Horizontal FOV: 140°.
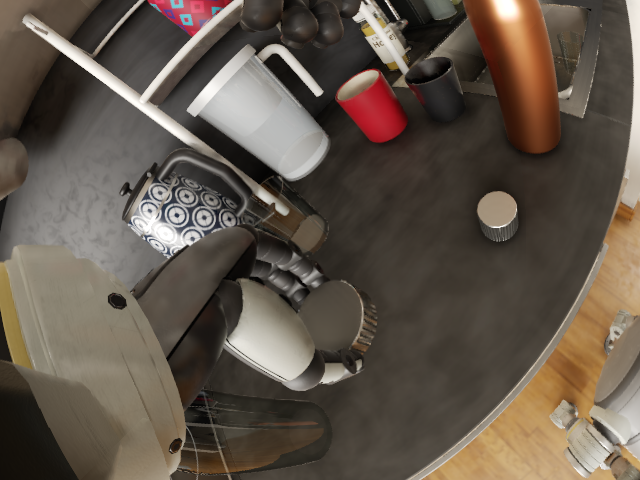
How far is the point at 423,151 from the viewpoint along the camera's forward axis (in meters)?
0.31

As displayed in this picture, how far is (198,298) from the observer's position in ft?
0.20

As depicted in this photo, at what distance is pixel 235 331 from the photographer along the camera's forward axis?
71 mm

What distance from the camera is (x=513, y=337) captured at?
157 mm

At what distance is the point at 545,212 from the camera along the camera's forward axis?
0.18 m

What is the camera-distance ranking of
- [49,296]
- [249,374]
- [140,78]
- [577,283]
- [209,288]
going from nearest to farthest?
[49,296]
[209,288]
[577,283]
[249,374]
[140,78]

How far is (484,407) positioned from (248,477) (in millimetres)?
291

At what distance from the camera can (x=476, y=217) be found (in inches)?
8.88

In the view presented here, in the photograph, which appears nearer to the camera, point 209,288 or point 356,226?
point 209,288

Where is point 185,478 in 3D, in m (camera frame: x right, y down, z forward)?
(-0.235, 0.416, 0.279)

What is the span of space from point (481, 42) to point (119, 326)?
10.66 inches

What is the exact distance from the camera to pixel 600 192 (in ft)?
0.46

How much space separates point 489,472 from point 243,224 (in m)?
1.19

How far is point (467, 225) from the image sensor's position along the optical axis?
0.23 meters

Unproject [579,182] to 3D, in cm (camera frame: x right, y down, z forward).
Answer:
(24.7, -5.5, 15.8)

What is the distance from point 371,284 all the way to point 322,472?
209mm

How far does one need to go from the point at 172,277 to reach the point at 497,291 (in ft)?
0.74

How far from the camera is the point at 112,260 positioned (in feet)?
1.60

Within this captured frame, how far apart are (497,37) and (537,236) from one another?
0.17m

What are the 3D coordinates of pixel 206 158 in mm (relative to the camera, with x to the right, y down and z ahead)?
(-152, -109, 318)

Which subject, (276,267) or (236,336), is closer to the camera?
(236,336)

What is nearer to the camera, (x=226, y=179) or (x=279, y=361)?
(x=279, y=361)

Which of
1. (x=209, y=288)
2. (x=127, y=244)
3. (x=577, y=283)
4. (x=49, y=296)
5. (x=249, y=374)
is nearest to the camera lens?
(x=49, y=296)
